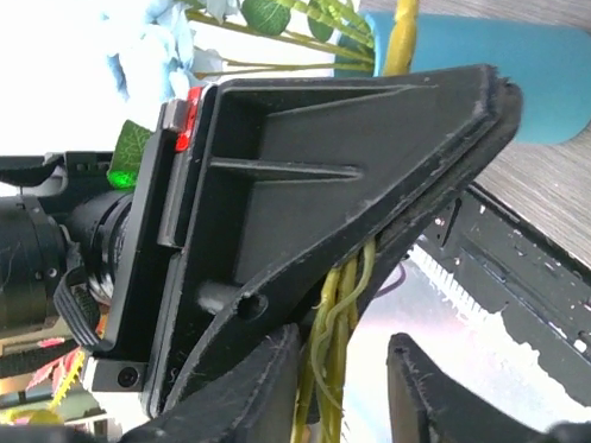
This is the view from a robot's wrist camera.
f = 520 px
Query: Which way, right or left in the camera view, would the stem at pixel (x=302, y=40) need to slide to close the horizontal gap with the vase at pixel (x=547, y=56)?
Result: Right.
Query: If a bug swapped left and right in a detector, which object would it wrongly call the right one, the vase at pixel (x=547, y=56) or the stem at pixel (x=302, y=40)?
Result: The stem.
